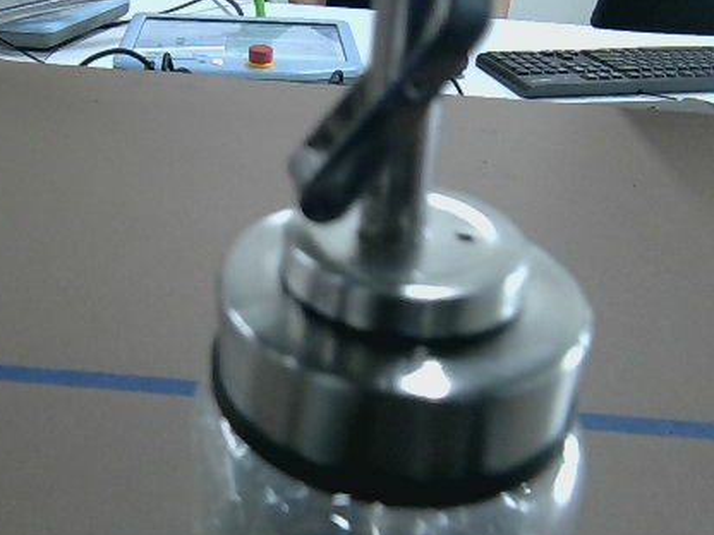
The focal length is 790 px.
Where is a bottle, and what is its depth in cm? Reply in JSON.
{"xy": [392, 462], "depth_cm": 9.5}
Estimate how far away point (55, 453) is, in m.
0.30
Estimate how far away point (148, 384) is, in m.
0.34
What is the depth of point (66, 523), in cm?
27.5
